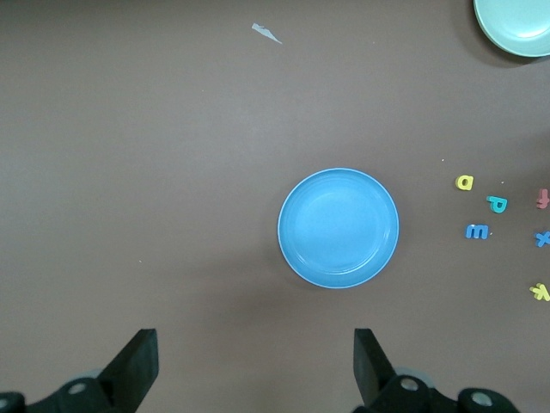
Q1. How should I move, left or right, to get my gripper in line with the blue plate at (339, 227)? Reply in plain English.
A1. Horizontally, the blue plate at (339, 227) is offset from the gripper to the right.

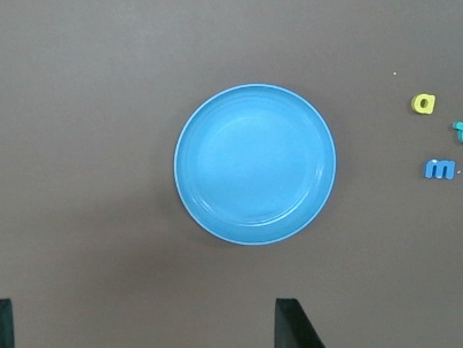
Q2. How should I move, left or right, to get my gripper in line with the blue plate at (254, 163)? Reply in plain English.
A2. Horizontally, the blue plate at (254, 163) is offset from the gripper to the right.

